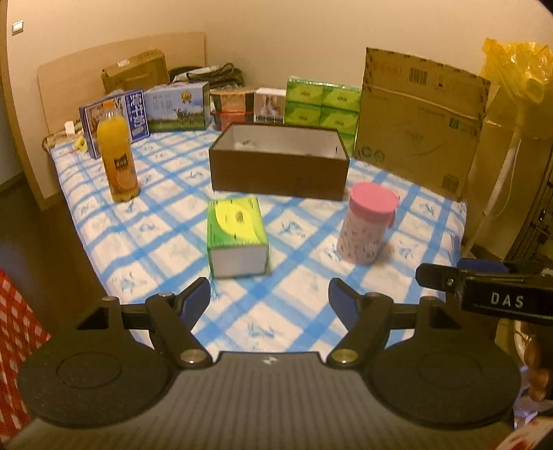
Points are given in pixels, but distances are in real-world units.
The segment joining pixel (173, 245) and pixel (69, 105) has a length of 1.48 m.
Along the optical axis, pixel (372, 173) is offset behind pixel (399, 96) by 0.13 m.
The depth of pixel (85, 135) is 0.81 m.
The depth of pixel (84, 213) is 0.58 m.
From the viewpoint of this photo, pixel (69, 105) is 1.16 m away.
